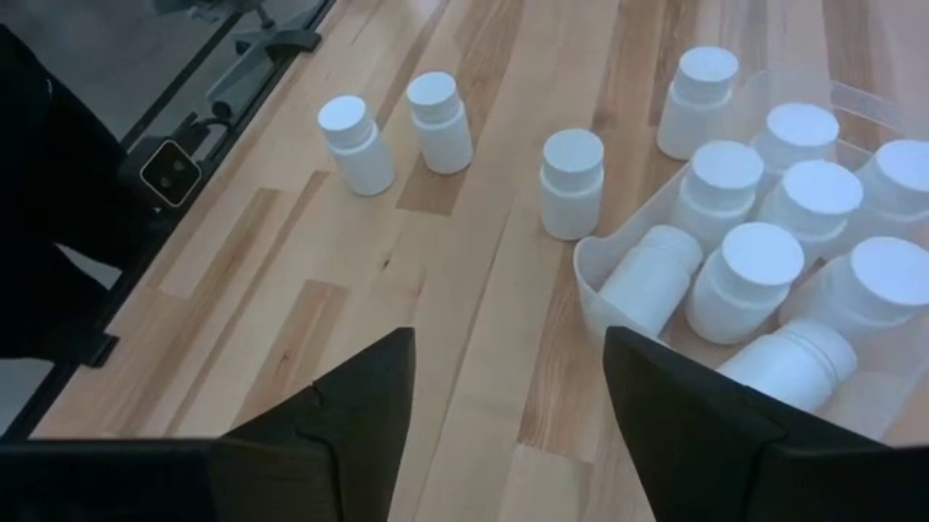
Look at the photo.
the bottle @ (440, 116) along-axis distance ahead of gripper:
10.0 inches
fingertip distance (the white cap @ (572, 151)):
7.9 inches
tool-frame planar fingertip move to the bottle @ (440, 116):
left by 1.2 inches, up by 1.4 inches
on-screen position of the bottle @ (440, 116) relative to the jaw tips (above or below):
above
